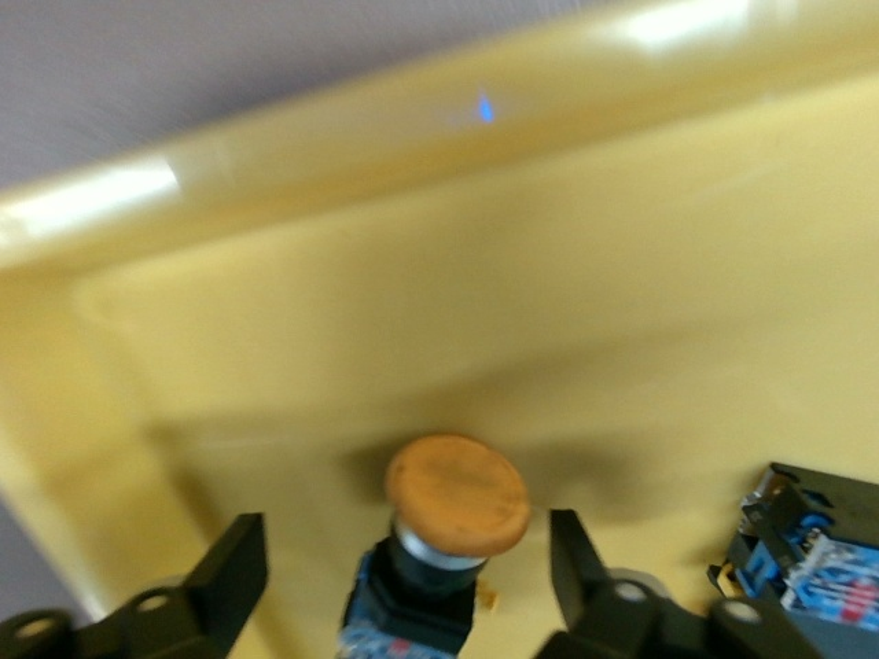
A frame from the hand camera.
TCP line-up move for the yellow-orange cap seen at 455,493 (cm; positive means left and up):
(-1.4, 2.1)
fingertips to the yellow tray seen at 412,275 (cm):
7.9
the yellow-orange cap seen at 455,493 distance from viewpoint (cm):
13.8
